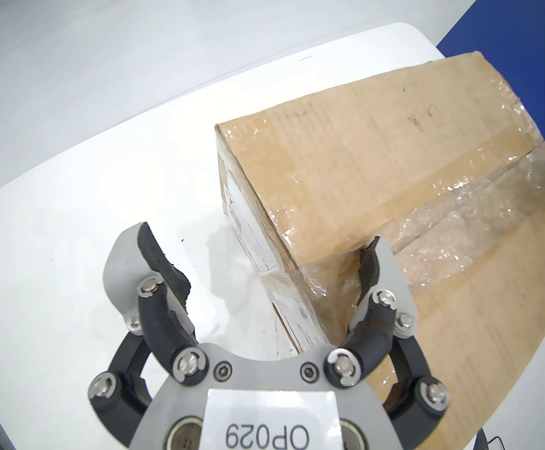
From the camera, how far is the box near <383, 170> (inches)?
5.2 inches

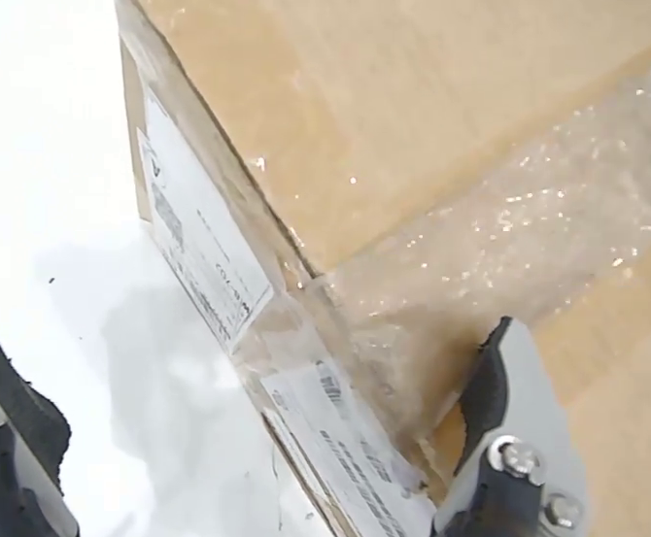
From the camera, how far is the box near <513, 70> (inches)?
6.0 inches

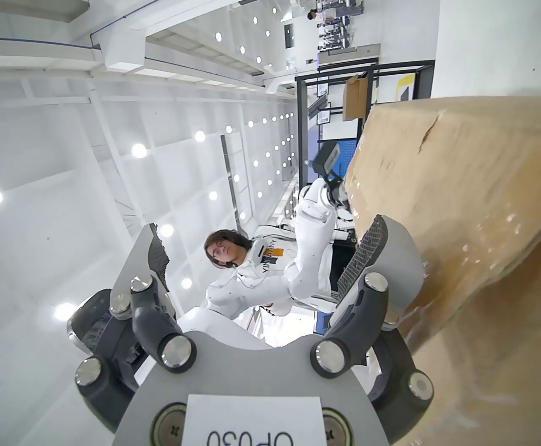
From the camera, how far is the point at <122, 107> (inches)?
126.9 inches

